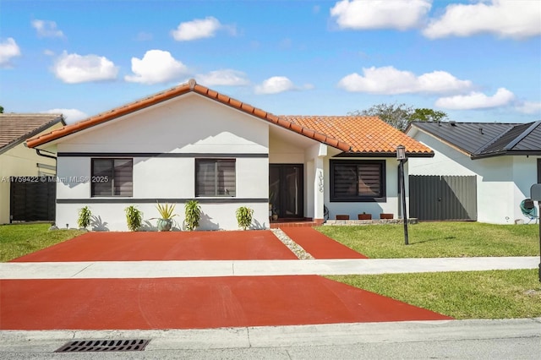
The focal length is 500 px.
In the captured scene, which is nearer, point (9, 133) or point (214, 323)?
point (214, 323)

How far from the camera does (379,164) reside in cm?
2025

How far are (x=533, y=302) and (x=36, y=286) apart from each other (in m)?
8.40

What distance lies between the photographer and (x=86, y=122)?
53.8ft

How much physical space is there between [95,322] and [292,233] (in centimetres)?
989

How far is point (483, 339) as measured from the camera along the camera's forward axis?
20.7ft

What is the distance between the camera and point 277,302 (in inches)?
313

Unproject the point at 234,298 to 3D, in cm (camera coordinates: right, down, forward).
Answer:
(-58, 193, 821)

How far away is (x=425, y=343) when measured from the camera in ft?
20.1

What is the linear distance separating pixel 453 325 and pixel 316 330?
1886 millimetres

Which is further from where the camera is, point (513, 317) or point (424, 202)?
point (424, 202)

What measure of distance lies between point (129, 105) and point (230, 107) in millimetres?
3360

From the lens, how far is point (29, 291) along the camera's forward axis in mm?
8641

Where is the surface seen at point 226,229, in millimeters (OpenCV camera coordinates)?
(-1546, 1723, 17578)

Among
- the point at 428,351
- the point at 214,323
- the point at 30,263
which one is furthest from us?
the point at 30,263

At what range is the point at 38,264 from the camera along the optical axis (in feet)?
36.6

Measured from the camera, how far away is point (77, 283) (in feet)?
30.4

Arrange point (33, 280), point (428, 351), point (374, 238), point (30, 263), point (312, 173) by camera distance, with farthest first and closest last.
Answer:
point (312, 173) > point (374, 238) > point (30, 263) > point (33, 280) > point (428, 351)

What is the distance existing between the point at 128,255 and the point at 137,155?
5.75m

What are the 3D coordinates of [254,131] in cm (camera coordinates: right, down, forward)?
(-55, -171, 1780)

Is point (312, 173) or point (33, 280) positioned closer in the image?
point (33, 280)

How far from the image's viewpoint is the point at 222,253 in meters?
12.7

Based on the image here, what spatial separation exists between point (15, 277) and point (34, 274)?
387 mm
